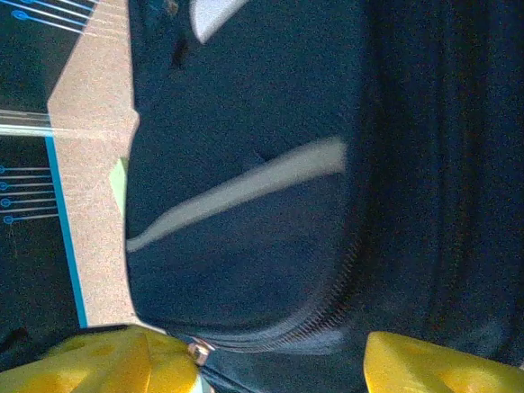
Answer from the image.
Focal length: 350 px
Along the gripper's own axes, the backpack at x=413, y=210 is offset from the fingertips by 0.06 m right, 0.02 m up and 0.05 m forward.
